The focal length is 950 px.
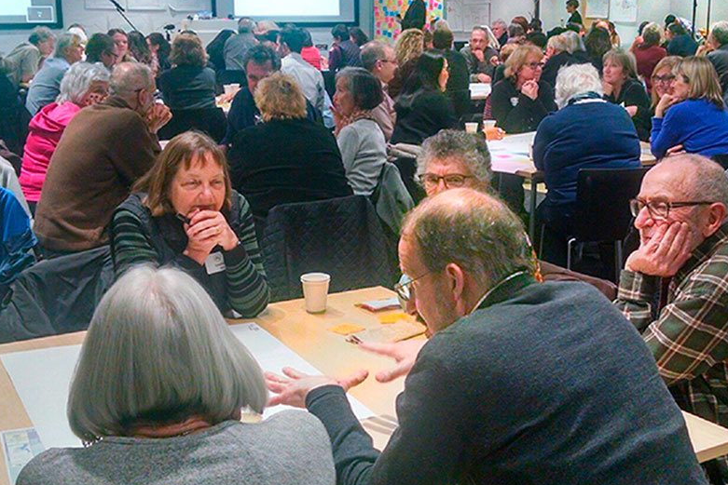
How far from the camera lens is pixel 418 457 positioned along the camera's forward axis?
154cm

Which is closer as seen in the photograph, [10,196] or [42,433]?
[42,433]

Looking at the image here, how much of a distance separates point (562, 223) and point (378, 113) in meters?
1.67

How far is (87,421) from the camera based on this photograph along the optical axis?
139 cm

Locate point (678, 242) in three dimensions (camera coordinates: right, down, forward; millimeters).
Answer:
(758, -1, 2332)

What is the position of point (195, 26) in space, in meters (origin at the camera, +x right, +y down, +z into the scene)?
(-2.37, -3.04, 13.23)

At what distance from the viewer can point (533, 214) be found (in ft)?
19.0

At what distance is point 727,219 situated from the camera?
7.62 ft

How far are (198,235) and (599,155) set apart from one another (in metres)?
2.82

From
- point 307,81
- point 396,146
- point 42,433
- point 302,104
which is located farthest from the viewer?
point 307,81

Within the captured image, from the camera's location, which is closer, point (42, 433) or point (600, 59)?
point (42, 433)

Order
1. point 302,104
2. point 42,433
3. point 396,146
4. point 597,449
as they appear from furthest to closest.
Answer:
point 396,146
point 302,104
point 42,433
point 597,449

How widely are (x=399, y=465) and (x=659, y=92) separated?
488 centimetres

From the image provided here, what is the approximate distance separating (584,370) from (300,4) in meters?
14.8

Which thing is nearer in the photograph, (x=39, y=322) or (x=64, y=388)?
(x=64, y=388)

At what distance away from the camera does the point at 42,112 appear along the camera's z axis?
5253 mm

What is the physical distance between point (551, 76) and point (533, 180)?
2.31 meters

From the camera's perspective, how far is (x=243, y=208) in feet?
9.96

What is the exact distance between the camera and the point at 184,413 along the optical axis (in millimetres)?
1399

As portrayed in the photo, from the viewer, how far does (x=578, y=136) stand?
16.2 ft

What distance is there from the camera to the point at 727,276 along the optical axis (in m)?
2.13

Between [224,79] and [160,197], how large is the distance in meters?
7.27

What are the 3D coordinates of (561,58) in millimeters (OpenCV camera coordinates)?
(1575, -1475, 7639)
